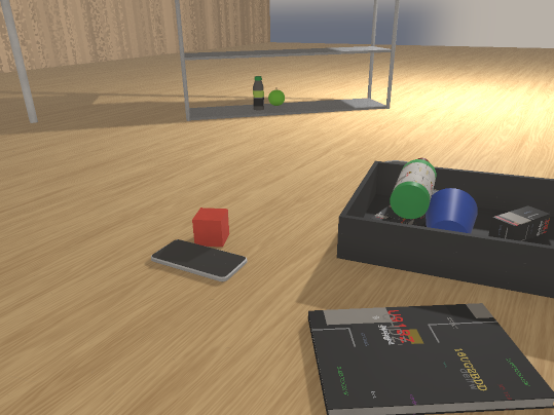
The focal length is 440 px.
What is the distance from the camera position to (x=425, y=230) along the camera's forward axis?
649 mm

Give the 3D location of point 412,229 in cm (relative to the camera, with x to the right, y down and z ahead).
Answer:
(20.0, 3.3, 65.6)

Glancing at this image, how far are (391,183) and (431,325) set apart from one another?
1.468 ft

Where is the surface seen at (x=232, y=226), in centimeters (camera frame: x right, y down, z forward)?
(-8.4, 3.6, 83.5)

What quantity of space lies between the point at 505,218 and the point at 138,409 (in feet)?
2.113

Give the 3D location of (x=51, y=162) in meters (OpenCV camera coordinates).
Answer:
(-0.623, -0.124, 1.214)

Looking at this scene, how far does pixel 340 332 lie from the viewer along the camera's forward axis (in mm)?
534

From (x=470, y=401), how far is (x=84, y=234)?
26.64 inches

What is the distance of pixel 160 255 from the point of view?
722 millimetres

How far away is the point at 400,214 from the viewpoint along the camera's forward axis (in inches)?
29.67

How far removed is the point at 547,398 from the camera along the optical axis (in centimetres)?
44.1

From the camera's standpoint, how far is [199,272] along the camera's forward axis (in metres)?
0.675

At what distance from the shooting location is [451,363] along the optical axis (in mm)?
485

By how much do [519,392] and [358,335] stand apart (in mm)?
171

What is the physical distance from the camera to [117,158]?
1240mm

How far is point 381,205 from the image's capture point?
907 mm

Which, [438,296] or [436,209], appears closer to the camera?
[438,296]

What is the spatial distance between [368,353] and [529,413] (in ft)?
0.537

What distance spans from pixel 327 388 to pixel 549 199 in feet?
2.081
